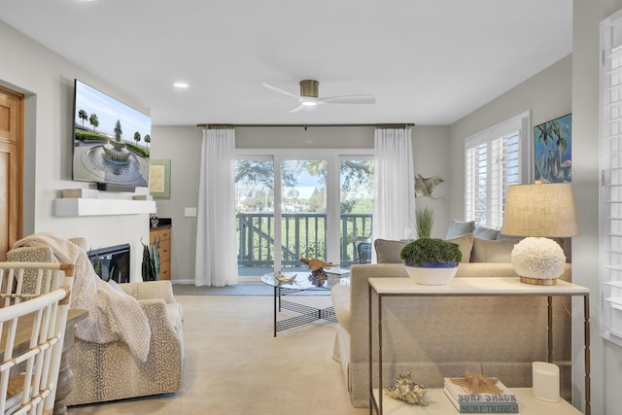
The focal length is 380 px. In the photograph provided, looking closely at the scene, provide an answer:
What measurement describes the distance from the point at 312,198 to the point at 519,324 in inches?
149

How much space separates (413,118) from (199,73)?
3.02m

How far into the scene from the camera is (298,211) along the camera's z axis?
572 cm

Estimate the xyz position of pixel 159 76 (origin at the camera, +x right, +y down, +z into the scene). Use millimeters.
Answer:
(-1415, -1229, 3596)

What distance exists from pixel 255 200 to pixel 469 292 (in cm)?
426

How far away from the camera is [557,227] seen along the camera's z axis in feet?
6.10

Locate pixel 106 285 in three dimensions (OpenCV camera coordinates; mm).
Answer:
(-1237, 470, 2322)

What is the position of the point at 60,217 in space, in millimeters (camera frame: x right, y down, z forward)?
(-2050, 80, 3145)

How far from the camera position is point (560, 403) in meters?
1.99

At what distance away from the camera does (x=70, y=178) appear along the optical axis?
3.30 m

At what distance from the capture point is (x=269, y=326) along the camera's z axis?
12.0 feet

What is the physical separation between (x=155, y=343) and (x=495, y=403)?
74.7 inches

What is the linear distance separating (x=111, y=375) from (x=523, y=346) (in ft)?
7.87

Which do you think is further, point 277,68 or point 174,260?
point 174,260

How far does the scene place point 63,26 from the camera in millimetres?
2641

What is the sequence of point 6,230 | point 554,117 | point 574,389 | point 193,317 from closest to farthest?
point 574,389 → point 6,230 → point 554,117 → point 193,317

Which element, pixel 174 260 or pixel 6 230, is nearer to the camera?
pixel 6 230

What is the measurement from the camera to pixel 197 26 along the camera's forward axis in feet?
8.57

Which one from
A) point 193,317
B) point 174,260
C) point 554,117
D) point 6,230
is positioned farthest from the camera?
point 174,260

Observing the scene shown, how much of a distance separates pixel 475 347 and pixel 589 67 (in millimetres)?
1588

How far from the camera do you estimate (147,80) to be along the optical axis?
3.71 m

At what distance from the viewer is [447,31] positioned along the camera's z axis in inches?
106

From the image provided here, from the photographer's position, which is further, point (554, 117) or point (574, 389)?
point (554, 117)
